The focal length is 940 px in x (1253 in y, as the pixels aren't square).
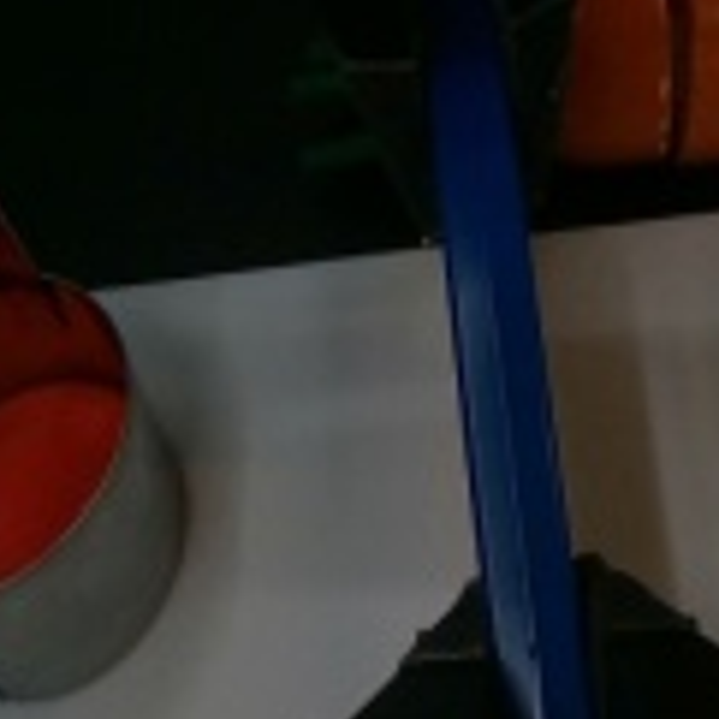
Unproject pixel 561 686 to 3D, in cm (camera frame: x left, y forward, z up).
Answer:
(-2.5, 11.2, -3.1)

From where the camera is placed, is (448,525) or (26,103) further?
(26,103)

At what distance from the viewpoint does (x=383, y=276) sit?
22.7 cm

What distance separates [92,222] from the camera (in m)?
0.26

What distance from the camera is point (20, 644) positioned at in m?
0.18

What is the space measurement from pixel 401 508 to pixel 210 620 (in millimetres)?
43

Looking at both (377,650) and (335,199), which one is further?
(335,199)

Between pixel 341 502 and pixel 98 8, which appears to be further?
pixel 98 8

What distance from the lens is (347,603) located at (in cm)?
19.2

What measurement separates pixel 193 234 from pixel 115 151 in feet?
0.11

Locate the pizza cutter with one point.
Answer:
[502, 371]

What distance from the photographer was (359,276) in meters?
0.23

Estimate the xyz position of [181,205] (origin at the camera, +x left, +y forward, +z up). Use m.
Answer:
(0.045, 0.254, 0.029)

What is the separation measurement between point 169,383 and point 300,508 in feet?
0.13

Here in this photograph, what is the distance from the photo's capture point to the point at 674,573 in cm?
18.2

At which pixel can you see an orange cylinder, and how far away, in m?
(710, 50), 0.208 m

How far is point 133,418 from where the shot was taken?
0.18m

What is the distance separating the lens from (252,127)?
0.26 meters
